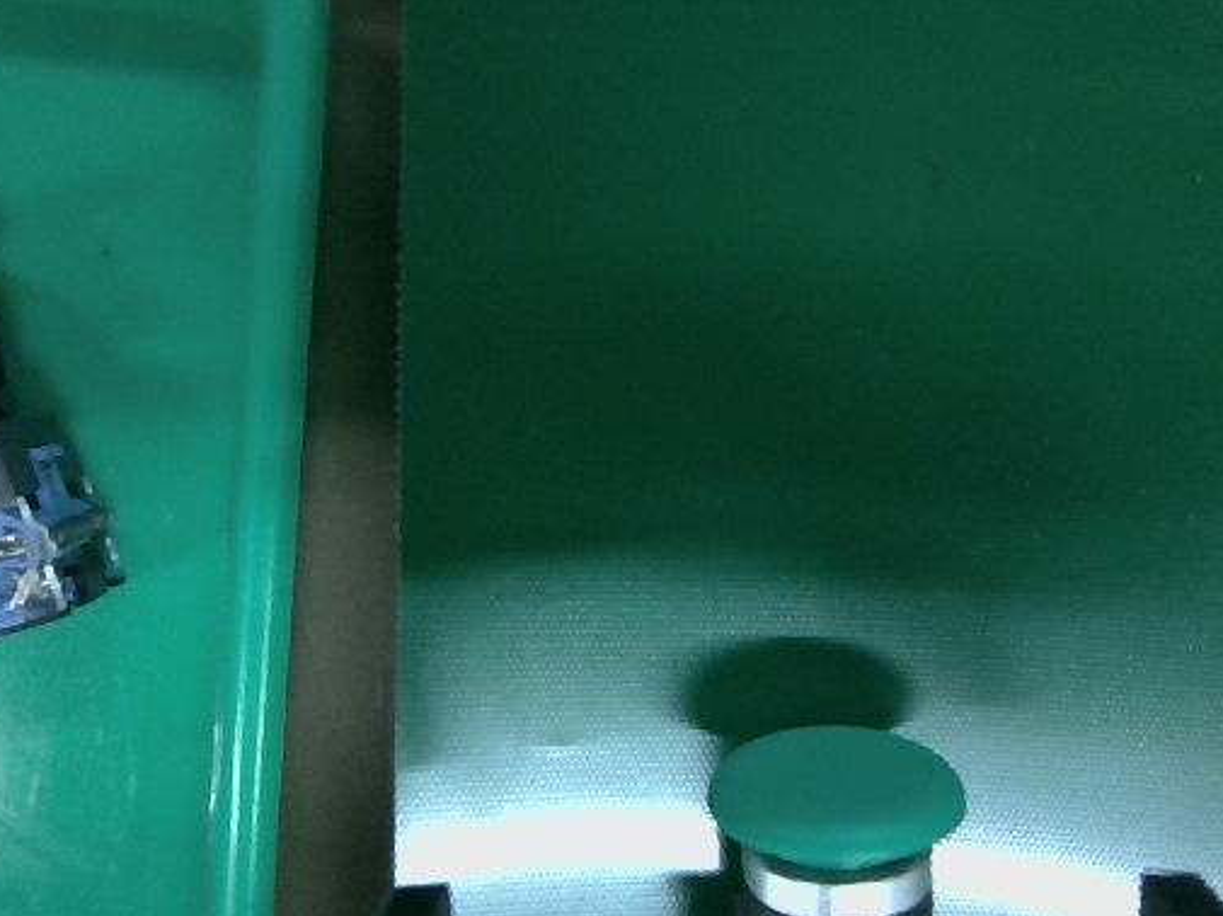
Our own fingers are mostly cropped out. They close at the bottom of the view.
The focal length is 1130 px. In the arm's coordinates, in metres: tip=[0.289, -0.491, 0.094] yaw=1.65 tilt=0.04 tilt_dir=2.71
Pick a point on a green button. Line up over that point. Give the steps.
Green button: pixel (822, 796)
Spot straight below the gripper: (785, 895)
Gap right in the image ~ 0.006 m
Gap up in the image ~ 0.014 m
Image right, in the arm's axes = (cos(yaw), sin(yaw)) = (cos(1.65), sin(1.65)) = (-0.079, 0.997)
Image up, in the arm's axes = (-sin(yaw), cos(yaw)) = (-0.997, -0.079)
Move = gap right * image right + gap up * image up = 0.006 * (-0.079, 0.997) + 0.014 * (-0.997, -0.079) = (-0.014, 0.005) m
Target = tip + move = (0.289, -0.491) + (-0.014, 0.005) = (0.275, -0.486) m
Distance to move = sqrt((-0.014)**2 + 0.005**2) = 0.015 m
Lined up to begin with (within 0.02 m)? 0.015 < 0.02, so yes
